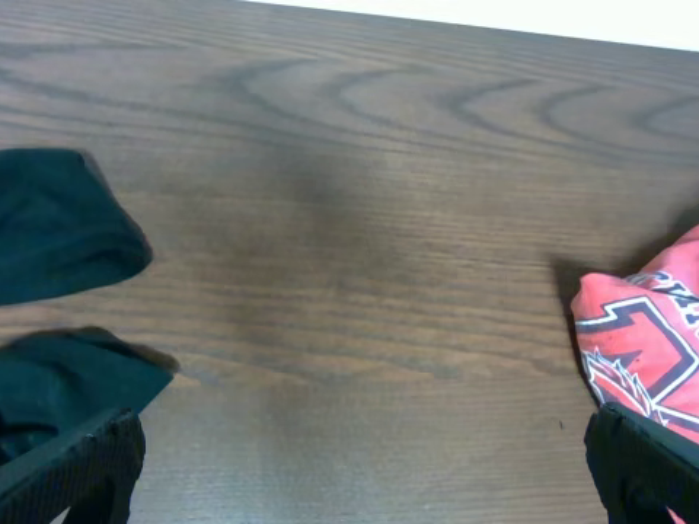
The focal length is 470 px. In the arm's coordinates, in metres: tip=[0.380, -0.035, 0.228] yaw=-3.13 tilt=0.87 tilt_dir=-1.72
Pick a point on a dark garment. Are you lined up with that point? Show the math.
Dark garment: at (19, 233)
Spot straight below the gripper: (296, 451)
Error right in the image ≈ -0.190 m
Error up in the image ≈ 0.128 m
Image right, in the arm's axes = (cos(yaw), sin(yaw)) = (cos(-3.13), sin(-3.13)) = (-1.000, -0.012)
Image up, in the arm's axes = (-sin(yaw), cos(yaw)) = (0.012, -1.000)
Move = error right · image right + error up · image up = -0.190 · (-1.000, -0.012) + 0.128 · (0.012, -1.000) = (0.192, -0.126) m
Goal = tip + move = (0.380, -0.035) + (0.192, -0.126) = (0.572, -0.161) m
Distance to move = √(0.192² + (-0.126)²) = 0.230 m
Lined up (within 0.02 m)? 0.230 ≥ 0.02, so no
